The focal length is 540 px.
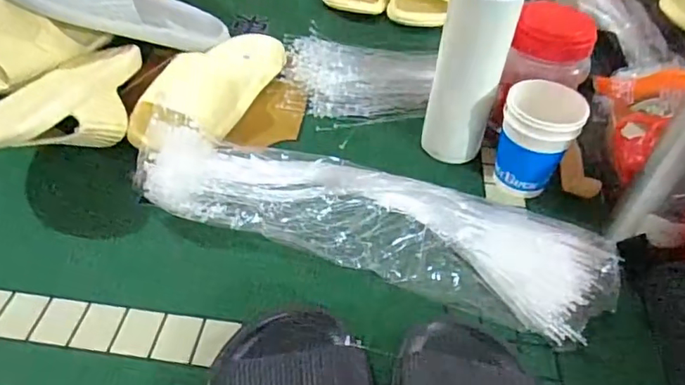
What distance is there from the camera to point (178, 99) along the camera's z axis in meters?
0.563

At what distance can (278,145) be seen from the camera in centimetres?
59.0

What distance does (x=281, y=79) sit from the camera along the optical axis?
670 millimetres

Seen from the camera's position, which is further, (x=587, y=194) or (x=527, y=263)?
(x=587, y=194)

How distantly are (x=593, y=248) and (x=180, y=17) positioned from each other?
56.3 centimetres

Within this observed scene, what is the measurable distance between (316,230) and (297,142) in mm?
149

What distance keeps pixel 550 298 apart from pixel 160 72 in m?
0.460

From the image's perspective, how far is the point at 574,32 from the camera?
1.759ft

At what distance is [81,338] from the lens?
403mm

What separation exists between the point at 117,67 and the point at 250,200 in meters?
0.266

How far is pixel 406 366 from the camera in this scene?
1.236 feet

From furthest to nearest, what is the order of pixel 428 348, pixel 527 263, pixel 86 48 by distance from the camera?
pixel 86 48, pixel 527 263, pixel 428 348

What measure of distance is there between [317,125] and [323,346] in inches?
11.86

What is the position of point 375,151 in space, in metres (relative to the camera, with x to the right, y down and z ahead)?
(0.036, -0.045, 0.590)

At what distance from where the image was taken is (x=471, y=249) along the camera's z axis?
0.468 metres

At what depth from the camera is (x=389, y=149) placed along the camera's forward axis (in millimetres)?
594

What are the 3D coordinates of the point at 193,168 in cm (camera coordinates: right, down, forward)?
(-13.2, -2.2, 48.0)

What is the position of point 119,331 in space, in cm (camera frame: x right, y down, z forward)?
(-17.0, 10.6, 41.0)

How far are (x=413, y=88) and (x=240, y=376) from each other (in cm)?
43.1

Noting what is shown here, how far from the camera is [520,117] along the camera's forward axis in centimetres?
50.1

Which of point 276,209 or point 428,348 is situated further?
point 276,209

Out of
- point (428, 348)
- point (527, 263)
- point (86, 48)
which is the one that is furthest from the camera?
point (86, 48)

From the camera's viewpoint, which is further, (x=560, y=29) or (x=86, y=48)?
(x=86, y=48)
